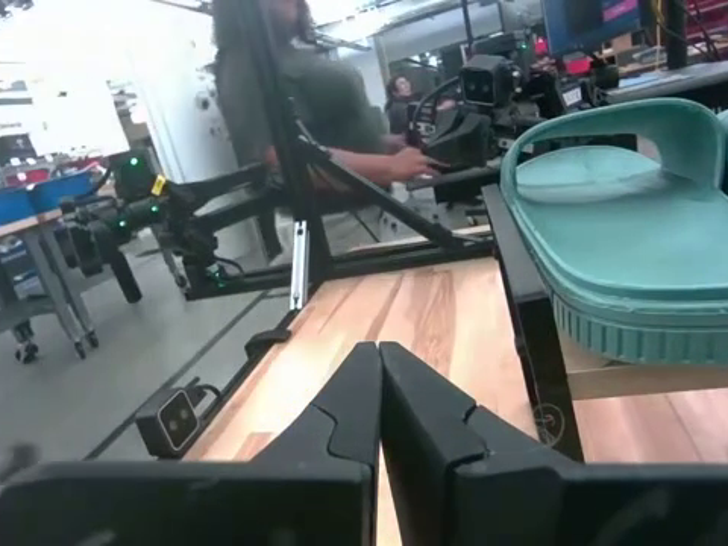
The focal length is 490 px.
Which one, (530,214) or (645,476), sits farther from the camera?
(530,214)

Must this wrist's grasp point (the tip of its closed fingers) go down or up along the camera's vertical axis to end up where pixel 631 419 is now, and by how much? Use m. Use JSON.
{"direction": "down", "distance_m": 0.085}

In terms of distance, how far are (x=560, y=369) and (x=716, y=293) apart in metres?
0.05

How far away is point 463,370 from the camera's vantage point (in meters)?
0.47

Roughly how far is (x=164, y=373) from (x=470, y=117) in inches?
99.08

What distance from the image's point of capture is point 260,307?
0.84 meters

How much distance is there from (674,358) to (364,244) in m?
0.76

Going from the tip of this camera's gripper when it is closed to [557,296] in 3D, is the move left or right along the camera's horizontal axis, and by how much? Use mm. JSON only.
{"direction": "right", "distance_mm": 69}

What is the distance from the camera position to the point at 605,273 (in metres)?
0.19

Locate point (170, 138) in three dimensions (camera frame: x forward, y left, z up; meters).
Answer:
(3.898, 1.572, 1.090)

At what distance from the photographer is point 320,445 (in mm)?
61

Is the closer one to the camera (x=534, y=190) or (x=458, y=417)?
(x=458, y=417)

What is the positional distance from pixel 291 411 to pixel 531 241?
1.038 feet

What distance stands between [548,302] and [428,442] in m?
0.12

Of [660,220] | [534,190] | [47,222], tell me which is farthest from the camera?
[47,222]

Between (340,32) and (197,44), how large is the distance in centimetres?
130.0

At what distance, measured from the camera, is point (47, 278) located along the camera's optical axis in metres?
2.97

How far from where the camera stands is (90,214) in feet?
2.60

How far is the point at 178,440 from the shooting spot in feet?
1.41

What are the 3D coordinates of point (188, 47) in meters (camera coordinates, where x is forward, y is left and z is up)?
(4.013, 1.464, 1.882)

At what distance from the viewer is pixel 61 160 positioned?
3759 mm

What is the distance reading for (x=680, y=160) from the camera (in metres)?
0.28

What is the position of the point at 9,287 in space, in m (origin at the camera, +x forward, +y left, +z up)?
(3.101, 2.359, -0.096)

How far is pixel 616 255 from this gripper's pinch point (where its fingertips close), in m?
0.14

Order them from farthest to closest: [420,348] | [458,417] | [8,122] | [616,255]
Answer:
[8,122] → [420,348] → [616,255] → [458,417]

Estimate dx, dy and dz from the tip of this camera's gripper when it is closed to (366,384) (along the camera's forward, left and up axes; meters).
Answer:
(-0.027, 0.003, 0.001)

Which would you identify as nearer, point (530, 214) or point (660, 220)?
point (660, 220)
